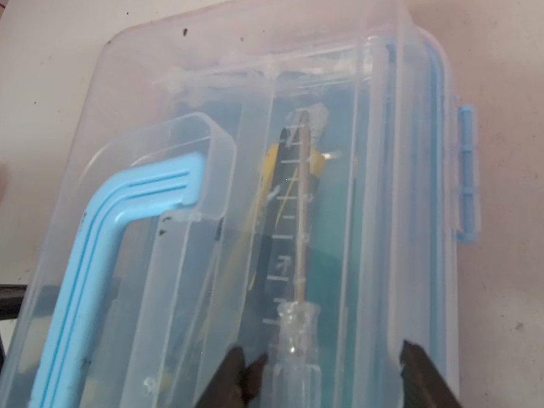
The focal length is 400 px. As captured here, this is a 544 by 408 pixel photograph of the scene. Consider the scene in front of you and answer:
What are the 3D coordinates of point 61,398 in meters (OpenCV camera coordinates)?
(-0.070, 0.060, 0.154)

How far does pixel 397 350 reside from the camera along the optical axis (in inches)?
4.42

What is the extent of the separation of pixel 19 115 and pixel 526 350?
0.526 m

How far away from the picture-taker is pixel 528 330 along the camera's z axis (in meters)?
0.177

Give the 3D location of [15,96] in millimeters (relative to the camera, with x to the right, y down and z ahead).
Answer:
(-301, -124, 497)

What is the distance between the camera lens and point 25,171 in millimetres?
440

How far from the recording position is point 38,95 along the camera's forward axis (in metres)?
0.469

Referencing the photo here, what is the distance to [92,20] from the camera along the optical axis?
45.2 cm

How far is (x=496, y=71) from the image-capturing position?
0.673ft

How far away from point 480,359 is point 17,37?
62.0cm

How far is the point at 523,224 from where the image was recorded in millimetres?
185

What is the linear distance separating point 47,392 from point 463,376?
6.66 inches

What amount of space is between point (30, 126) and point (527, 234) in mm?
483

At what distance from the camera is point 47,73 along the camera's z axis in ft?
1.551

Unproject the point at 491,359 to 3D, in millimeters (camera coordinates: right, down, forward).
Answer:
(103, 67, 184)

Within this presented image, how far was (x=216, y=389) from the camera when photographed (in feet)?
0.280
